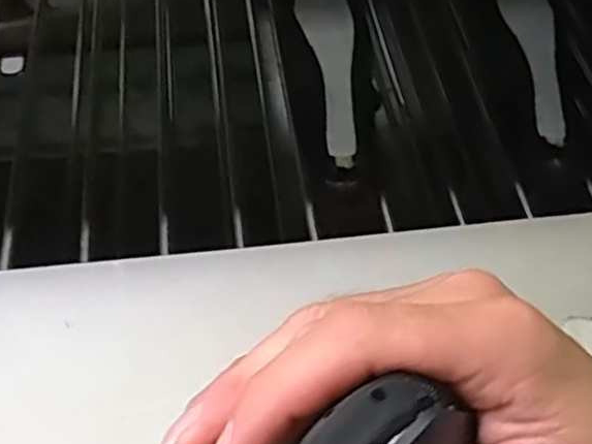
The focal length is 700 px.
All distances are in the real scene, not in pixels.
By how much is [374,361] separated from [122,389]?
1.012 feet

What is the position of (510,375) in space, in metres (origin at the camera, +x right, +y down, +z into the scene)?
(0.057, 0.041, 0.184)

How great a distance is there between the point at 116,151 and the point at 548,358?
803 millimetres

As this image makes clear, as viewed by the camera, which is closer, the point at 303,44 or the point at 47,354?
the point at 47,354

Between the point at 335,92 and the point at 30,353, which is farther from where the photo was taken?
the point at 335,92

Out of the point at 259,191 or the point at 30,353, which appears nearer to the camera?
the point at 30,353

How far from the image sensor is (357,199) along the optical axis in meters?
0.609

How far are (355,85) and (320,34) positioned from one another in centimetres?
6.1

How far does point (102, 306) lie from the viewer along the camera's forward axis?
0.485 meters

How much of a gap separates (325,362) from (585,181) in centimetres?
52.6

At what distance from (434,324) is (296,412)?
0.043 meters

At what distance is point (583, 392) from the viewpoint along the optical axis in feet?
0.634

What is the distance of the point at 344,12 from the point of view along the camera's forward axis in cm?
64.9

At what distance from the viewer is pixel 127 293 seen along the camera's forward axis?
48.9 centimetres

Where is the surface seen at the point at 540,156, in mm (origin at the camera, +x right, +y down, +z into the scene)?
(219, -59, 616)

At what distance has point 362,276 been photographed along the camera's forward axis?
49.9cm

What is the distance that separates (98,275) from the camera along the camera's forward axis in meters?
0.500

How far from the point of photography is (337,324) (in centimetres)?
18.4

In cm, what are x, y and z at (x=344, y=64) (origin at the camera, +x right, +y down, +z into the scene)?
(4.4, -14.4, 63.2)

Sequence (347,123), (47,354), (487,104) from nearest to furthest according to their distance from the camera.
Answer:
1. (47,354)
2. (347,123)
3. (487,104)

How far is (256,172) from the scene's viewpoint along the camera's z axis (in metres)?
0.888

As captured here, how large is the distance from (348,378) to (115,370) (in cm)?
31.2

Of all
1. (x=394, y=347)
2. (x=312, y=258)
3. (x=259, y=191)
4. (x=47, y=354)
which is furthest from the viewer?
(x=259, y=191)
